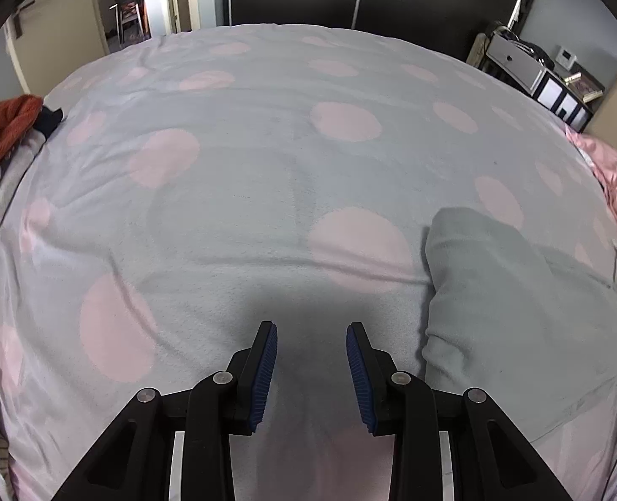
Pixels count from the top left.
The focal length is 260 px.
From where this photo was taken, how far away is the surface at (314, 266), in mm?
159 mm
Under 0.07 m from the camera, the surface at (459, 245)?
Nope
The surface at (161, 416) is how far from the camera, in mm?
60 mm
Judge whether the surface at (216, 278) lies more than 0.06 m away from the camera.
Yep
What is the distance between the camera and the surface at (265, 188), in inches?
7.2 in
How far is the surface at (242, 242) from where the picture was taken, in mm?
161 mm
